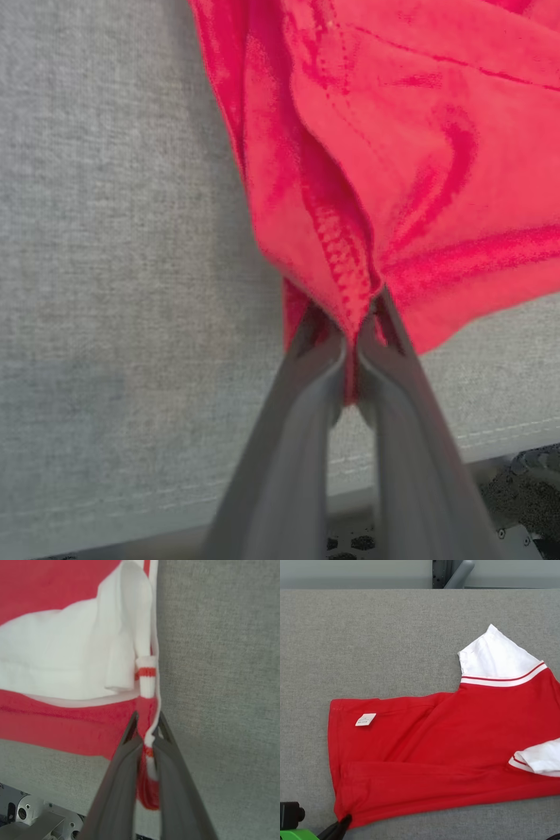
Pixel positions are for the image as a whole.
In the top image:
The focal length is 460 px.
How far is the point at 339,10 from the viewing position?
0.385 ft

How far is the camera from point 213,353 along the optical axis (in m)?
0.122

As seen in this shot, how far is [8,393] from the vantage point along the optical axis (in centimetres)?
10.9

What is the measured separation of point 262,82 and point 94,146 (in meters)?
0.042

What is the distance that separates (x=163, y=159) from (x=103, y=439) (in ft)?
0.227

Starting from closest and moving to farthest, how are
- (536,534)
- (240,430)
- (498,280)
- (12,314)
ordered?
(12,314) → (240,430) → (498,280) → (536,534)

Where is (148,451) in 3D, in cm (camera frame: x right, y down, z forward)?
(-3.3, 4.3, 12.2)

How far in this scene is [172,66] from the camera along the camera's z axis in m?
0.113

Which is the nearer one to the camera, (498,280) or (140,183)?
(140,183)

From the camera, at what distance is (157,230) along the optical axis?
114 mm

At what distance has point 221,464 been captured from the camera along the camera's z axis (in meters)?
0.129

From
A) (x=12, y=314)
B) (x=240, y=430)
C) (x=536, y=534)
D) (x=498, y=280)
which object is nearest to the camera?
(x=12, y=314)

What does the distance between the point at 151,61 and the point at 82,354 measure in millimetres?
71

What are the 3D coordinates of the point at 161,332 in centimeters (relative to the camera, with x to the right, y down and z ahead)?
(-2.9, 1.3, 11.8)

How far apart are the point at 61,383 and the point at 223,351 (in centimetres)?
3.7

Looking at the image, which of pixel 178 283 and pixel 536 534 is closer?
pixel 178 283

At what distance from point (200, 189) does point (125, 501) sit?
0.266ft

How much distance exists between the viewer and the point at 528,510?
0.412 meters

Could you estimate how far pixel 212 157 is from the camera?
117 millimetres

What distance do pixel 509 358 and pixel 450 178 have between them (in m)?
0.072

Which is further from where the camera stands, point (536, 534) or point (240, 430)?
point (536, 534)

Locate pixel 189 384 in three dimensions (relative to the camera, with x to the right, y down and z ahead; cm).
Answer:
(-2.3, 2.7, 12.2)

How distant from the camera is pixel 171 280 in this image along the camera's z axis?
0.383ft
